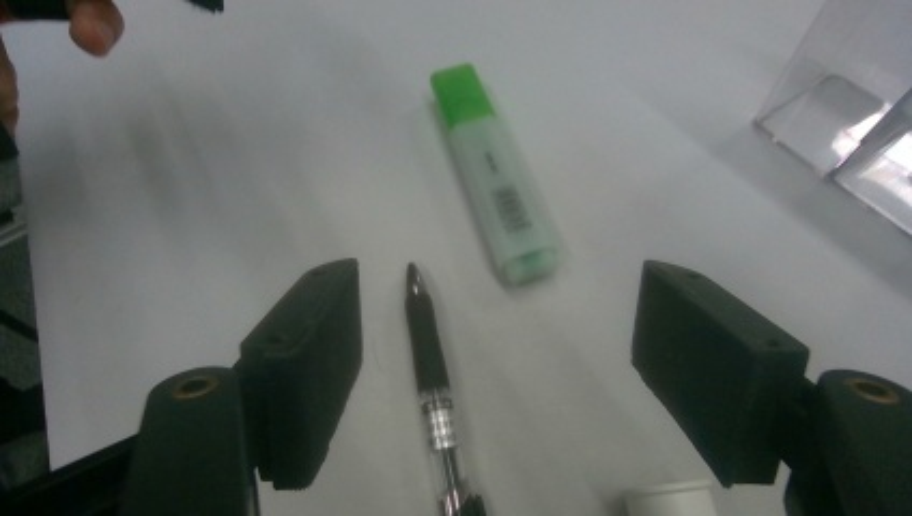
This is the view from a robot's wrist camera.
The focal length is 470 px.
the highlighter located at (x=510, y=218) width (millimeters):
28
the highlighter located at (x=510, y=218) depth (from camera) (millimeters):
194
